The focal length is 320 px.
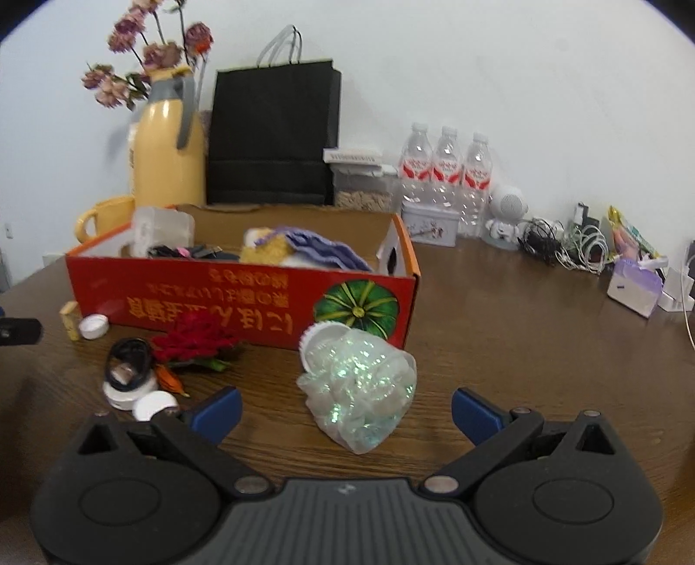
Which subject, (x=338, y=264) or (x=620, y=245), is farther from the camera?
(x=620, y=245)

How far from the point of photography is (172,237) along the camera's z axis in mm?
351

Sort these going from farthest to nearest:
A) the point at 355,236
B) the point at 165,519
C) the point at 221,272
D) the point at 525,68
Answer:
1. the point at 525,68
2. the point at 355,236
3. the point at 221,272
4. the point at 165,519

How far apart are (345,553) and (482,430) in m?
0.083

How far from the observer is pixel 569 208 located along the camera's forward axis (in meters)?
0.602

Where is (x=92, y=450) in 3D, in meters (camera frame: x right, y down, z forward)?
(-0.069, 0.037, 0.061)

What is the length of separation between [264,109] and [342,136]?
18.0cm

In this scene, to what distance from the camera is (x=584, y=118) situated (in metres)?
0.489

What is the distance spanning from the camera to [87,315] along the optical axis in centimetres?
25.2

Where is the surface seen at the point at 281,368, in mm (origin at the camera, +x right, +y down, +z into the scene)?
(-49, 40, 230)

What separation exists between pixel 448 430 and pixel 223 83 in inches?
27.12

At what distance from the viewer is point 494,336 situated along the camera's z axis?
29.4 centimetres

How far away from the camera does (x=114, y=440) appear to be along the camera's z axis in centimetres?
6.3

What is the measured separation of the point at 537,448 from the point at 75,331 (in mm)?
341

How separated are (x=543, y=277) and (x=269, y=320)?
45.9 cm

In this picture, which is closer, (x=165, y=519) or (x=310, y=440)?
(x=165, y=519)

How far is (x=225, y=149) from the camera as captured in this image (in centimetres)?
55.1

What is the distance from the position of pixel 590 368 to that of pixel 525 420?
0.840ft

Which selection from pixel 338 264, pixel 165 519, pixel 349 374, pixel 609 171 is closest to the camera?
pixel 165 519

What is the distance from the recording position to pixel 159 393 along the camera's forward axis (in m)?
0.176

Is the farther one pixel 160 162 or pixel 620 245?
pixel 620 245

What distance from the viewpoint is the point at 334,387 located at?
6.26 inches

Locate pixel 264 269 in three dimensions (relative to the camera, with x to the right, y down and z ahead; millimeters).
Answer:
(-57, -30, 213)
